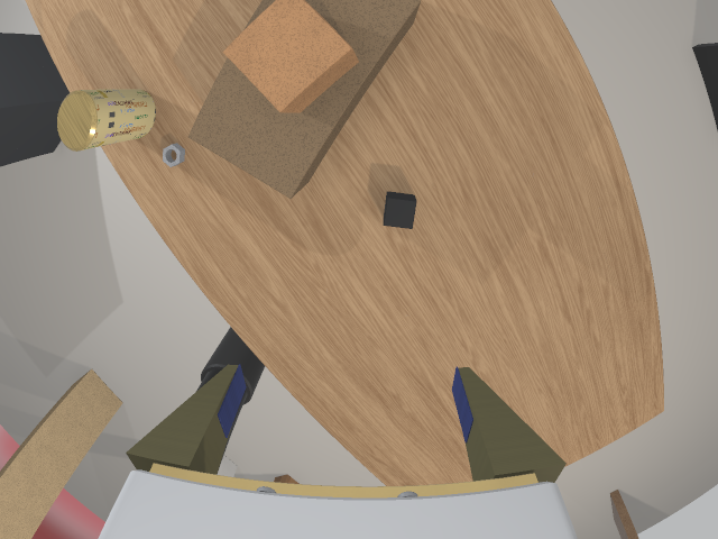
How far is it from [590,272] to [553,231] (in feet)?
0.298

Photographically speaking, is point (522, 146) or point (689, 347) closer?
point (522, 146)

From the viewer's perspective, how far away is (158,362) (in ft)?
5.124

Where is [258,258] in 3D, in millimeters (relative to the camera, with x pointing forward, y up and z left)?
(462, 14, 130)

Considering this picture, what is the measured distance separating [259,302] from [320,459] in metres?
1.587

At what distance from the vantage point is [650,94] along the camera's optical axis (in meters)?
0.937

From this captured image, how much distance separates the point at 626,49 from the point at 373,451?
1.458 meters

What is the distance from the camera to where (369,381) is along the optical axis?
1.746ft

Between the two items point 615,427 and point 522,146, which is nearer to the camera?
point 522,146

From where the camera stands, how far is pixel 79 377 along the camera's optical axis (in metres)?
1.704

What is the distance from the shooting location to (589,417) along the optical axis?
0.550 metres

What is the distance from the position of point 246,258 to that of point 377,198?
187 mm

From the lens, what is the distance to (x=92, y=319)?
1.500 metres

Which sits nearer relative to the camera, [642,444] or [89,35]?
[89,35]

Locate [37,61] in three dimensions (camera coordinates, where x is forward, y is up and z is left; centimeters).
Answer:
(82.2, 76.6, 118.2)

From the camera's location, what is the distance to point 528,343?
1.605ft

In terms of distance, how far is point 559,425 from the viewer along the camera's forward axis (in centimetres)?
55.9
